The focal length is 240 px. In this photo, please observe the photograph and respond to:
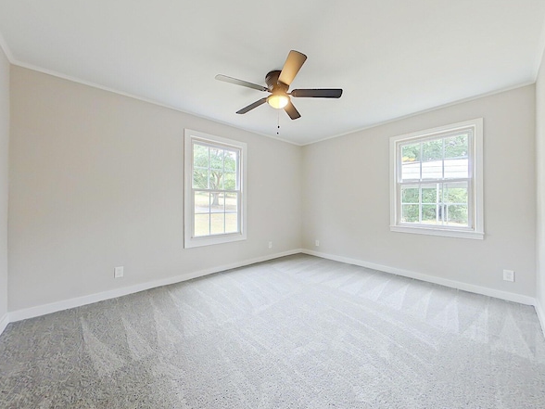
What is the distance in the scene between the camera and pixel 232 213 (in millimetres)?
4306

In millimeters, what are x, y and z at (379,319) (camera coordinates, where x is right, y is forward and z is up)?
(1085, 2452, -1163)

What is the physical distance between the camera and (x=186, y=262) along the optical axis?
12.0ft

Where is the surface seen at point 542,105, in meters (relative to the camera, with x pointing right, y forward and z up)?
(2.58, 2.27, 0.95)

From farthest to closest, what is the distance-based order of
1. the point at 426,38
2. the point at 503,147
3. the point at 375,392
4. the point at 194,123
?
1. the point at 194,123
2. the point at 503,147
3. the point at 426,38
4. the point at 375,392

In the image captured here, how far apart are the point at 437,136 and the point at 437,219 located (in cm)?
120

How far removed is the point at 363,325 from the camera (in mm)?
2332

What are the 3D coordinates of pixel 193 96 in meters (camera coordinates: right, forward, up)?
(-1.02, 3.08, 1.38)

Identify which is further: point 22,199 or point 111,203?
point 111,203

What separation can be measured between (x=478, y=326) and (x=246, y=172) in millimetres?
3657

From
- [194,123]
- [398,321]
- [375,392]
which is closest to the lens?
[375,392]

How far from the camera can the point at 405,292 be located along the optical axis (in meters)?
3.13

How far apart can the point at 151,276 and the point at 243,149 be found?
8.19 feet

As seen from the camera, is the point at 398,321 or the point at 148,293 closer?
the point at 398,321

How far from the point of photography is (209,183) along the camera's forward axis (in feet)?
13.1

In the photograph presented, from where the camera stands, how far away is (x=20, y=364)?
1777mm

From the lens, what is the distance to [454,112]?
10.7 feet

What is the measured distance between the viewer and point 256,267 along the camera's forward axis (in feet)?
14.0

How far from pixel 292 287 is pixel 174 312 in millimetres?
1519

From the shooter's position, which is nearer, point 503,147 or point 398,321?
point 398,321

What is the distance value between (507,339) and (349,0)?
2.99 meters

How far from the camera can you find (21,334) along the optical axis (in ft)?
7.09

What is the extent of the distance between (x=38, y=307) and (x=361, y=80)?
417 centimetres
